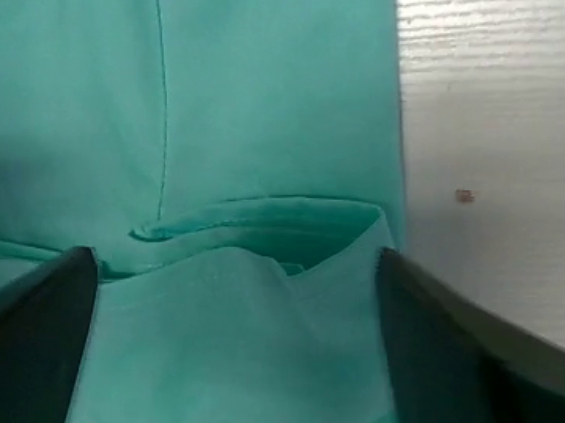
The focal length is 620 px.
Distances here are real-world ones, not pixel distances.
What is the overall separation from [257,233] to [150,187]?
0.160 ft

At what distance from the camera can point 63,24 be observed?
24.5 centimetres

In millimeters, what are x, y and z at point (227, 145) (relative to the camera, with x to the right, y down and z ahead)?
(-22, -26, 240)

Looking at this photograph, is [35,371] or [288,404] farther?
[288,404]

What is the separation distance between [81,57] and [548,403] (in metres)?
0.228

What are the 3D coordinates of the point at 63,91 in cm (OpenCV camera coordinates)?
(-9.1, -5.0, 25.2)

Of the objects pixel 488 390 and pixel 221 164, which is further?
pixel 221 164

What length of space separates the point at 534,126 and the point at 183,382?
0.570 ft

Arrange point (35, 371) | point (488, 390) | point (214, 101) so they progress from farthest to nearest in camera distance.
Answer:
point (214, 101) → point (35, 371) → point (488, 390)

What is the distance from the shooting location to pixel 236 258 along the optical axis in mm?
248

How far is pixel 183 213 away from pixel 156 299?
0.133ft

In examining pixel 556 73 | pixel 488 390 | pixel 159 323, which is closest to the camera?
pixel 488 390

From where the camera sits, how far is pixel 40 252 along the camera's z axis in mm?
267

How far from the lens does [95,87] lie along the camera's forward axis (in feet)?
0.813

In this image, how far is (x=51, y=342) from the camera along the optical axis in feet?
0.383

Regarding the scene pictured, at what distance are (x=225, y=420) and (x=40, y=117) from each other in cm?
15.2

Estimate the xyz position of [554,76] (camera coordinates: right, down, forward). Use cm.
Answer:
(9.1, -4.6, 20.8)

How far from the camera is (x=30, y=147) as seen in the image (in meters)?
0.261

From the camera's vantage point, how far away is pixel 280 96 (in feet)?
0.757

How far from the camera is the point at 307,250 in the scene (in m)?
0.239

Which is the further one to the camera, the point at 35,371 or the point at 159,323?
the point at 159,323

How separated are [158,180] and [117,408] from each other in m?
0.108

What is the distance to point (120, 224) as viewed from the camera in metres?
0.258
